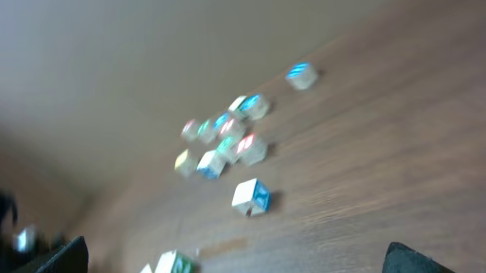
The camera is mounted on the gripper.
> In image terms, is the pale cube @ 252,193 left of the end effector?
Nope
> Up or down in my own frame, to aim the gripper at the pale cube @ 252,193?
down
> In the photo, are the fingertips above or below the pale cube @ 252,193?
Below
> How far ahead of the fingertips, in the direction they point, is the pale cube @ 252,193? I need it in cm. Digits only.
22.2
